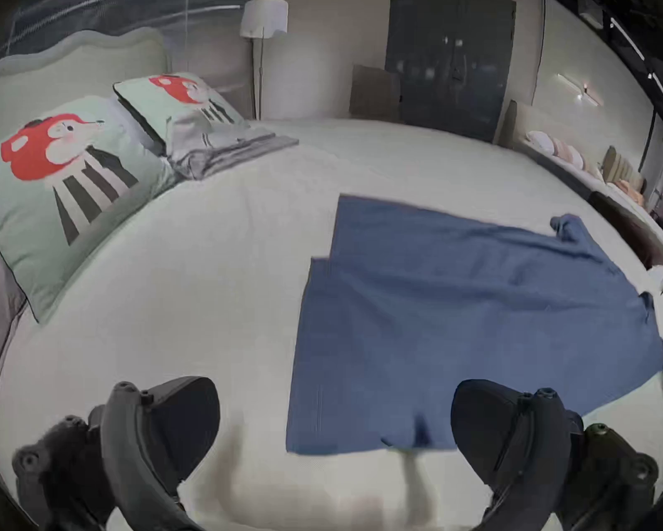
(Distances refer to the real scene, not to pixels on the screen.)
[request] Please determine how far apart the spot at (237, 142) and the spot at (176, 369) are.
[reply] ~61.5 cm
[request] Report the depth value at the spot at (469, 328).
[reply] It's 19.2 cm away.
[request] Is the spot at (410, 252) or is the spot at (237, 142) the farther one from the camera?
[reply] The spot at (237, 142), I'd say.
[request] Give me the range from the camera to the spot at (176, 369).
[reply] Around 15.7 cm.
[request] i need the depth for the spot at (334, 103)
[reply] Maybe 207.1 cm.
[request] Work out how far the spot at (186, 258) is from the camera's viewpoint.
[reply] About 25.6 cm from the camera.
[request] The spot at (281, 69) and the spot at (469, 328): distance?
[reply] My estimate is 268.6 cm.
